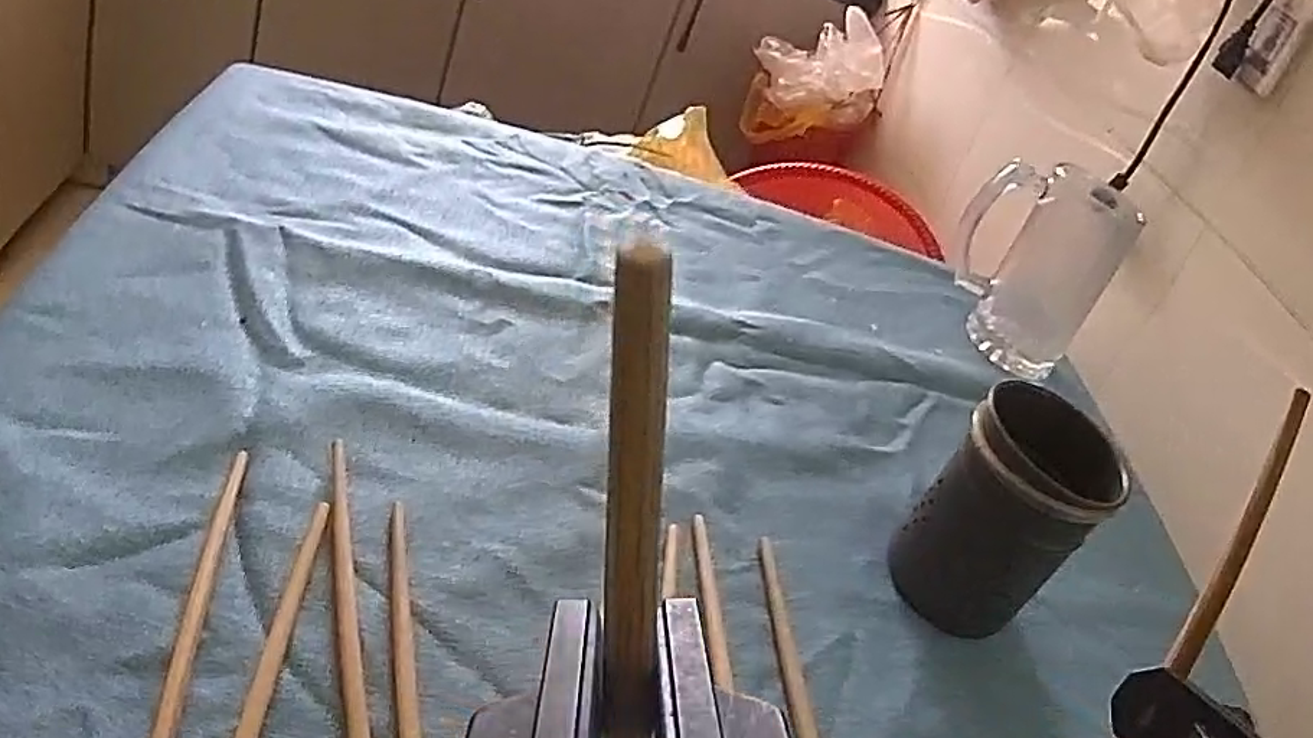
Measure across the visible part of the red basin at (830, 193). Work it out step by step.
Real span ≈ 24.3 cm
Edge pixels: (753, 165), (933, 229)
Apparent span = √((933 − 753)² + (229 − 165)²) = 191 px
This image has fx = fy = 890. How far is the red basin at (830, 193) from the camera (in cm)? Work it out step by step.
Distance = focal length × real span ÷ apparent span = 890 × 24.3 ÷ 191 = 113.2 cm
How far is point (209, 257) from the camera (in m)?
0.42
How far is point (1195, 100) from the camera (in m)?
0.69
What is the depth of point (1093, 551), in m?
0.48
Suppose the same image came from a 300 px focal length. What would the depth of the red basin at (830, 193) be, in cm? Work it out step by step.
Distance = focal length × real span ÷ apparent span = 300 × 24.3 ÷ 191 = 38.2 cm
